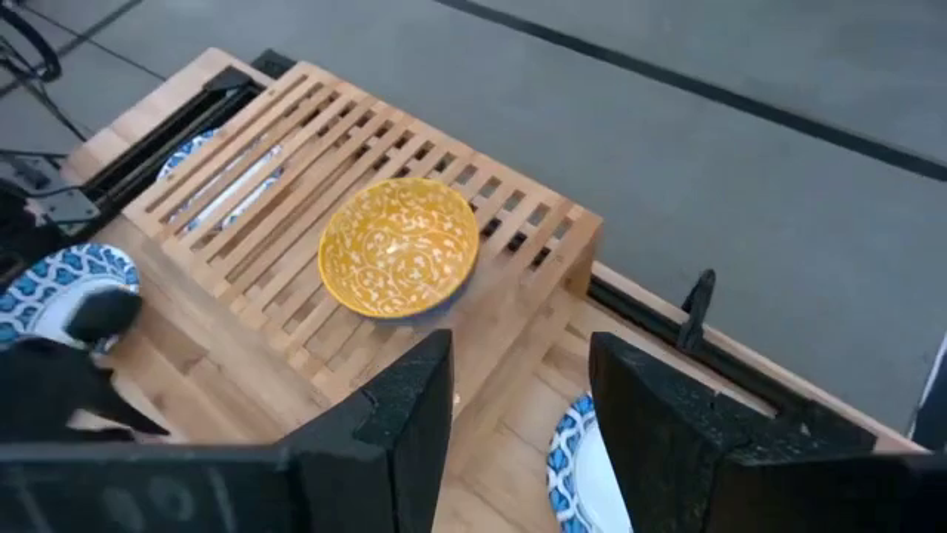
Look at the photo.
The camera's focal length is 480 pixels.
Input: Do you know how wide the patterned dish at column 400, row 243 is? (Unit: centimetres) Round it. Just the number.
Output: 12
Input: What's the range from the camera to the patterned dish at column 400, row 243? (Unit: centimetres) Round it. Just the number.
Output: 39
